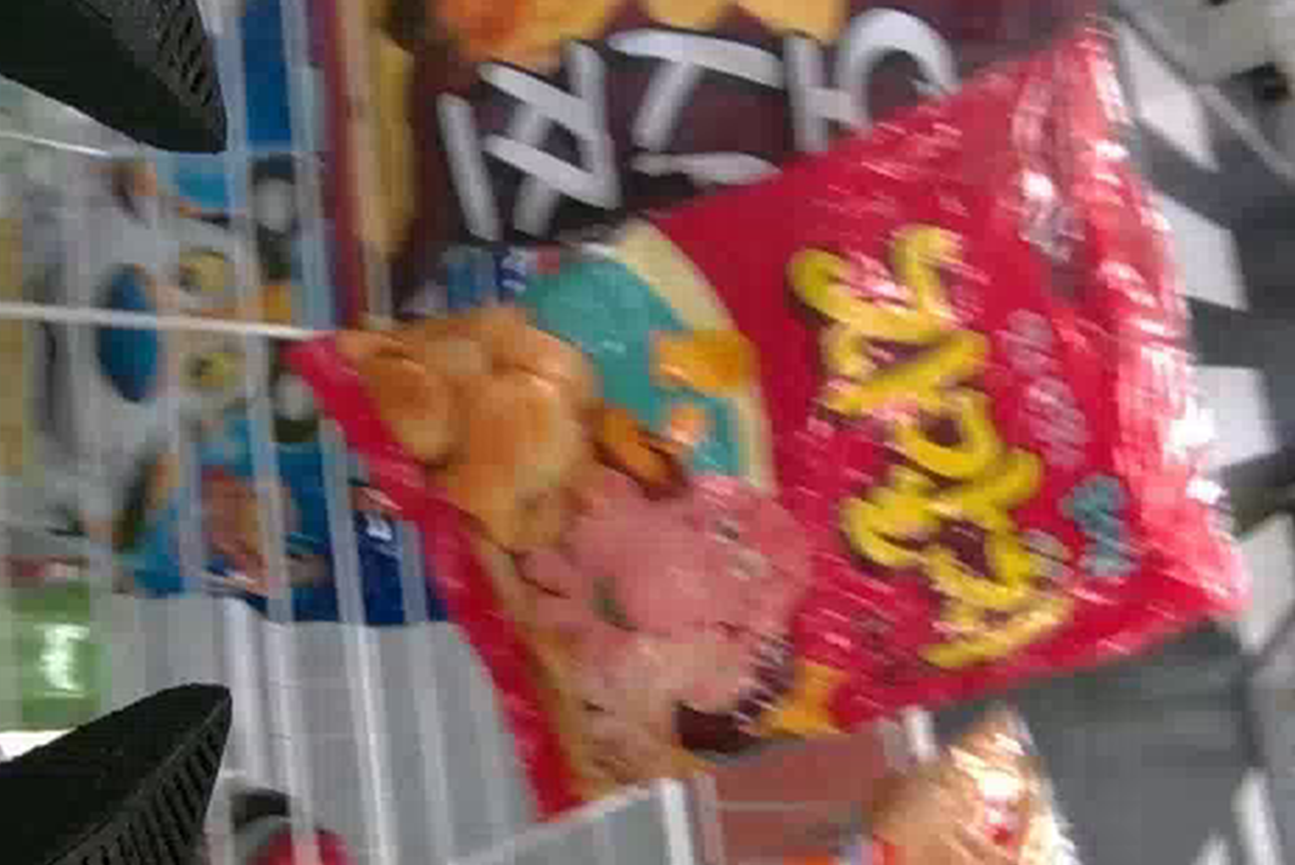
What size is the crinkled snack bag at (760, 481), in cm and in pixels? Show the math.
True span ≈ 22.8 cm
Endpoints: (452, 606), (1181, 312)
Apparent span = √((1181 - 452)² + (606 - 312)²) = 786 px
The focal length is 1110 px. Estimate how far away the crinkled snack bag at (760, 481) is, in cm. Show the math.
Distance from the camera = focal length × true span / apparent span = 1110 × 22.8 / 786 = 32.2 cm
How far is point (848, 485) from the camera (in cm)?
30.4
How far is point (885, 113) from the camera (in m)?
0.311
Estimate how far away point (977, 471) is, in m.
0.300
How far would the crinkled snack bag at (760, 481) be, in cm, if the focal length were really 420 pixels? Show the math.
Distance from the camera = focal length × true span / apparent span = 420 × 22.8 / 786 = 12.2 cm
